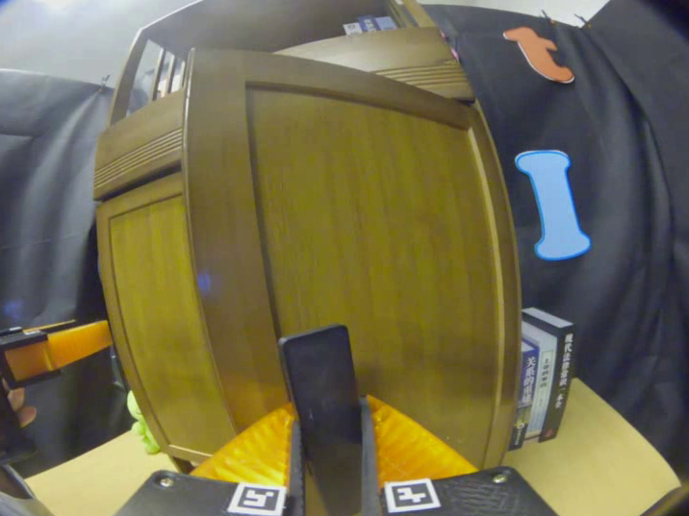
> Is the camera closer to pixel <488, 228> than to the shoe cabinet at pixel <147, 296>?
yes
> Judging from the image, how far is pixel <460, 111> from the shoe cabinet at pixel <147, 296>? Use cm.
47.1 centimetres
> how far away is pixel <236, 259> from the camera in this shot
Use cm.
14.5 centimetres
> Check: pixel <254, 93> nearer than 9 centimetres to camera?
no
